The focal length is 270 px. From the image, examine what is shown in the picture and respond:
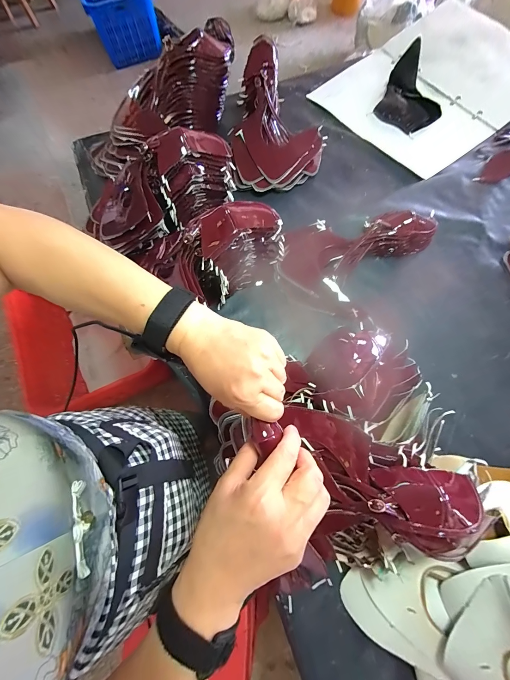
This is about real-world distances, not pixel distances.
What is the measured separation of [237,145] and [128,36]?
1.97 meters

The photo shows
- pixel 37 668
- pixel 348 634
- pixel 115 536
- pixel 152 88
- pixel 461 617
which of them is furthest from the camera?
pixel 152 88

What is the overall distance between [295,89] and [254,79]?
0.27 metres

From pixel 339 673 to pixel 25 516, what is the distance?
55.3 centimetres

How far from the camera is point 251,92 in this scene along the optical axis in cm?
65.5

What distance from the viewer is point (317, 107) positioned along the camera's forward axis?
79.1 cm

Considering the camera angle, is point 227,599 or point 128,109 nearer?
point 227,599

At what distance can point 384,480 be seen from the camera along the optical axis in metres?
0.36

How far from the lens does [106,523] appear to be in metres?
0.30

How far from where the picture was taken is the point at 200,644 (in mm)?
202

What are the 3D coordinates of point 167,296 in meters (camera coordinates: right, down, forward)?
(-0.083, -0.041, 0.256)

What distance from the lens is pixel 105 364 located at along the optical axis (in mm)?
1272

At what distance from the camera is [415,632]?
0.40m

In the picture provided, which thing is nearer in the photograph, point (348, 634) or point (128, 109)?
point (348, 634)

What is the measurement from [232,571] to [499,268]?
0.77 m

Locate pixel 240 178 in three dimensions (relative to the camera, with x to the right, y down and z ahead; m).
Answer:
(-0.037, -0.412, 0.691)

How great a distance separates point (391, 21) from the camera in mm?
1551

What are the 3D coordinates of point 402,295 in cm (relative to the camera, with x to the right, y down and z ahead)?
(32.4, -9.7, 59.7)

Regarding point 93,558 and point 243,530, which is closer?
point 243,530

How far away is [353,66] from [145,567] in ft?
4.25

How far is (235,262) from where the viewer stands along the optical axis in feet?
1.66

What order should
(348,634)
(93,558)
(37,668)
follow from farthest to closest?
(348,634)
(93,558)
(37,668)

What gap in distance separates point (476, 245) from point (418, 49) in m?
0.61
